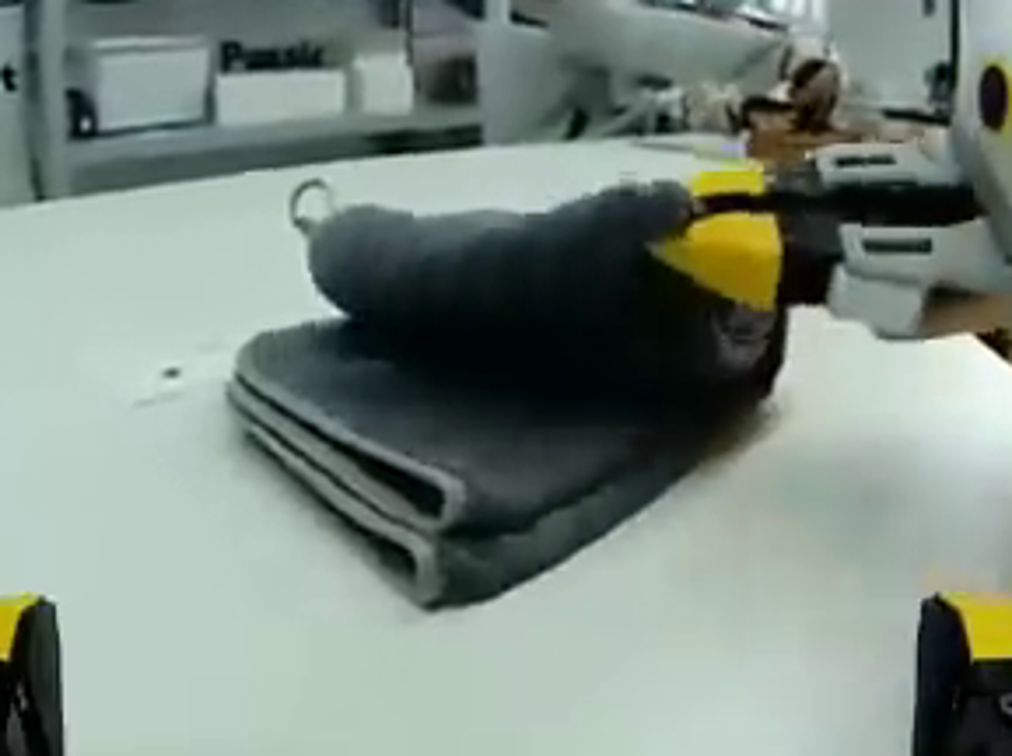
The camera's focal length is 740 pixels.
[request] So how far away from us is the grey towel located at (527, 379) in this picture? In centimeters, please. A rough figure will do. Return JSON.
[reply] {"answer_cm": 29}
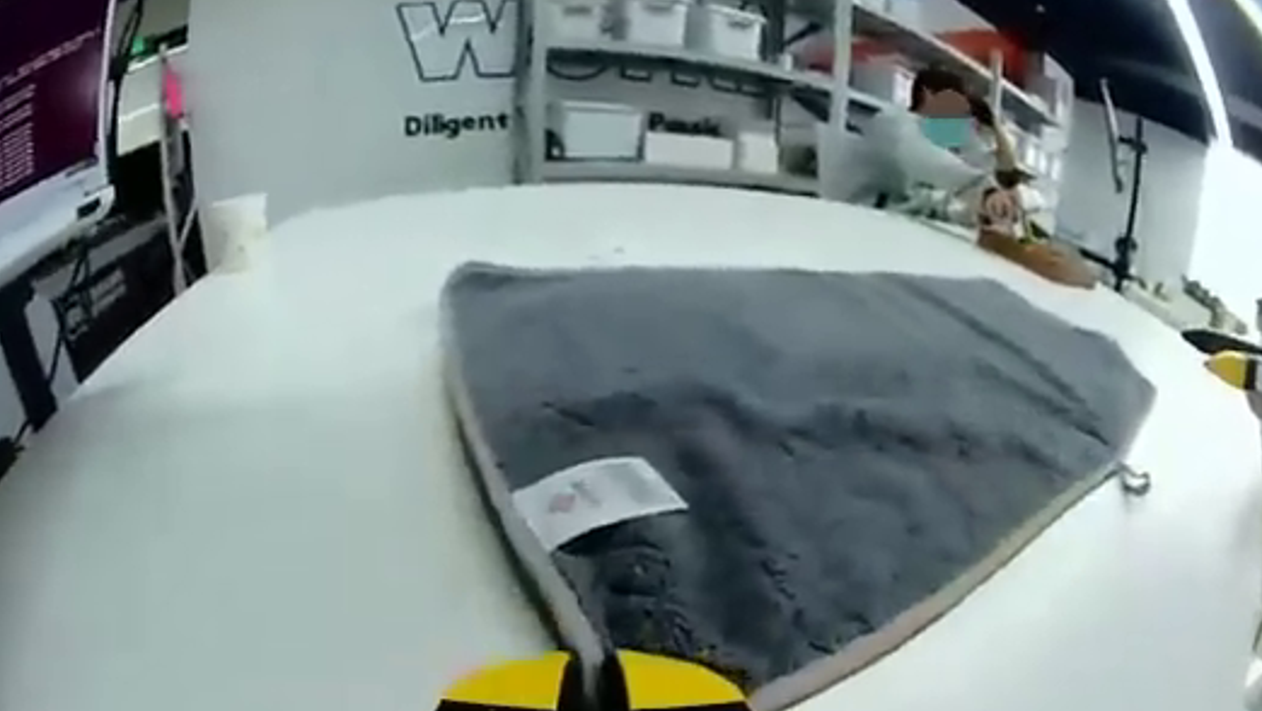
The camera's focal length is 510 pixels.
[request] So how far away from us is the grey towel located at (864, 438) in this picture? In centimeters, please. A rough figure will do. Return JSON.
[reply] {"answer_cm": 21}
